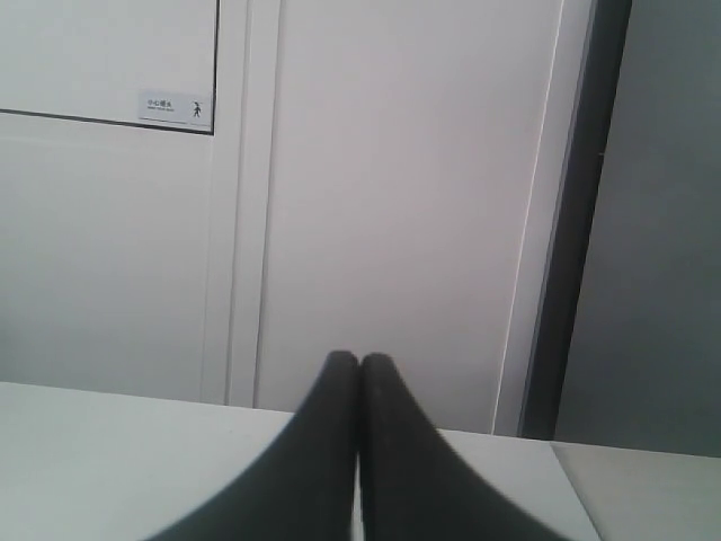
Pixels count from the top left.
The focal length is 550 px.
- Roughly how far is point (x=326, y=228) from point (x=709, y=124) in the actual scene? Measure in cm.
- approximately 60.0cm
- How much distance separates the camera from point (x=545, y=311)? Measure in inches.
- approximately 35.6in
